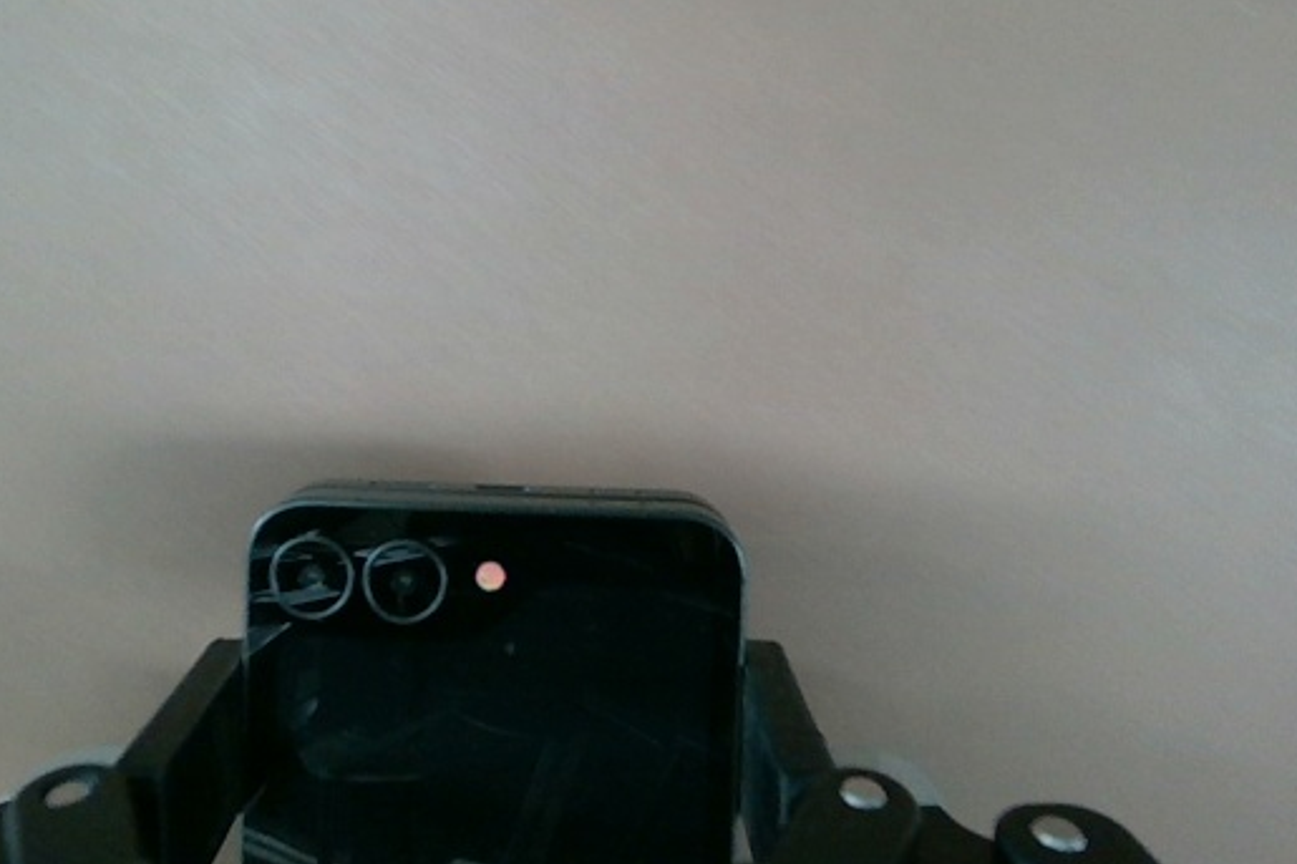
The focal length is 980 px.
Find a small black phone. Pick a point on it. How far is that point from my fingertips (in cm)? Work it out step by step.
Where the fingertips would meet: pixel (495, 679), depth ≈ 16.4 cm
Small black phone: pixel (494, 671), depth ≈ 13.4 cm
Ahead = object depth - fingertip depth = 13.4 - 16.4 = -3.0 cm
Right of the fingertips ≈ 0.2 cm
Down from the fingertips ≈ -1.2 cm
Distance = √(ahead² + right² + down²) = √((-3.0)² + 0.2² + (-1.2)²) = 3.2 cm
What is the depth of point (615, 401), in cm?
19.7
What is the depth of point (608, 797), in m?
0.134
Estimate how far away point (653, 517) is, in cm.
13.4
